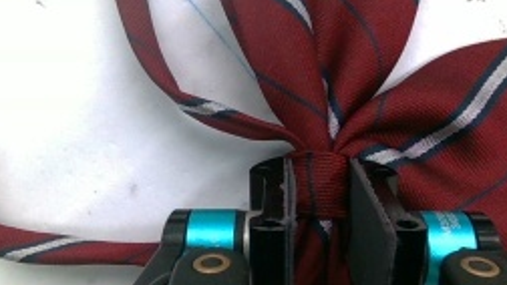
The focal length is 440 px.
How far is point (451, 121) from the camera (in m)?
0.09
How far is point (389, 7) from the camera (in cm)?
9.5
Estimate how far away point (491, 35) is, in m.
0.12
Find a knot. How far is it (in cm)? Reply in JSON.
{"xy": [320, 167], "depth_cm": 8.9}
